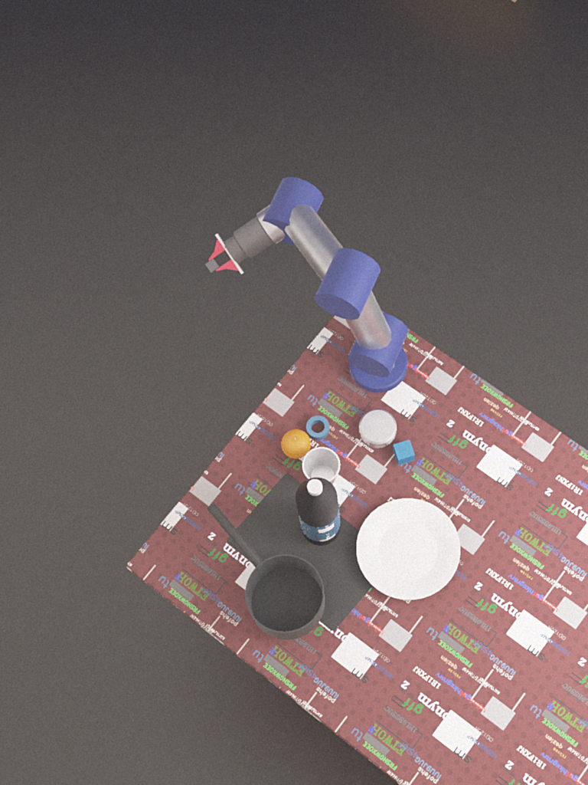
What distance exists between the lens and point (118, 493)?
12.638ft

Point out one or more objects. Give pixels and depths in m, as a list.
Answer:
- cup (321, 464): 3.015 m
- plate (408, 549): 2.936 m

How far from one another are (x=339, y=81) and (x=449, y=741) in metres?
2.32

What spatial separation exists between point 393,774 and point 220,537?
2.092 feet

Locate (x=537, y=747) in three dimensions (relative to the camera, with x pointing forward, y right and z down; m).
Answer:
(2.773, 0.512, 0.743)

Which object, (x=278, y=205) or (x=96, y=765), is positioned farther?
(x=96, y=765)

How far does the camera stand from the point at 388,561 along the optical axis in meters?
2.93

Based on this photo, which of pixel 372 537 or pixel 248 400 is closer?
pixel 372 537

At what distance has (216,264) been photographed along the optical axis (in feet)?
9.68

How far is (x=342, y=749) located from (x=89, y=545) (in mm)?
921

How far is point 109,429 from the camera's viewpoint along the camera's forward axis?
3924 millimetres

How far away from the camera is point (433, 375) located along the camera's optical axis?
3.08 meters

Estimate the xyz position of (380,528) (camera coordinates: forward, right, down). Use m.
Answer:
(2.952, 0.192, 0.304)

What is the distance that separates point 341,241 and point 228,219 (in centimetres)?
36.5

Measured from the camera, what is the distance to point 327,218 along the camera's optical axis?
13.556 ft

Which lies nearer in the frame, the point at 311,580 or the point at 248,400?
the point at 311,580

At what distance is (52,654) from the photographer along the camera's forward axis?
3.69 metres

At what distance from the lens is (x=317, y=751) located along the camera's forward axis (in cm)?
355.8
